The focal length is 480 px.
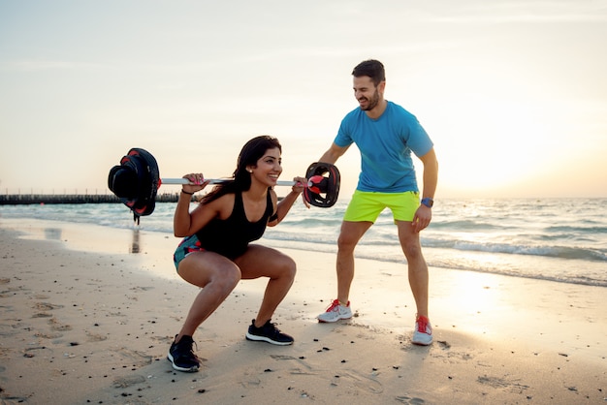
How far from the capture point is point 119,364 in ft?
9.23

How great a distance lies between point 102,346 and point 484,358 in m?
2.49

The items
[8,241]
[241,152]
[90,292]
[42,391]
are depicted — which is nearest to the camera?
[42,391]

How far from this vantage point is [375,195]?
12.8 ft

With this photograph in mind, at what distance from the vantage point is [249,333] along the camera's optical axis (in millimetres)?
3396

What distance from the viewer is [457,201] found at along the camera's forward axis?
63.1 meters

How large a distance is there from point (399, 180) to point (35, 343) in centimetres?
284

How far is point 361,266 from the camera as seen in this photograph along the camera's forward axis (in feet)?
24.0

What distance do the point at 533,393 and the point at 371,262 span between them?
540cm

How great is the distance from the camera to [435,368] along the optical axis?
2.90 metres

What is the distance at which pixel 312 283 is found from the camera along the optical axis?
5.81m

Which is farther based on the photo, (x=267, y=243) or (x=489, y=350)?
(x=267, y=243)

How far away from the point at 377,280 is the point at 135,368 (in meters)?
3.85

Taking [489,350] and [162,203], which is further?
[162,203]

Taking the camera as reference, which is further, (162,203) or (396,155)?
(162,203)

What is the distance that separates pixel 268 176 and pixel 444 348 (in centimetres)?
170

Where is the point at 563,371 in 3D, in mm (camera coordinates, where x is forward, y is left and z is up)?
(2887, -1577, -1025)

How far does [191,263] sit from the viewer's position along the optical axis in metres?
3.02

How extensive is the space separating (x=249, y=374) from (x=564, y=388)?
176cm

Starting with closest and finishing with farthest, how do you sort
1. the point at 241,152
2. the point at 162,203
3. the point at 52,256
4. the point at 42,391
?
the point at 42,391
the point at 241,152
the point at 52,256
the point at 162,203

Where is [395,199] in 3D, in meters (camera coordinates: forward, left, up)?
(3.78, -0.73, 0.03)

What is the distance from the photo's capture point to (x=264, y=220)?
127 inches

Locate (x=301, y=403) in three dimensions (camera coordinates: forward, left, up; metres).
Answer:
(2.37, 0.01, -1.00)
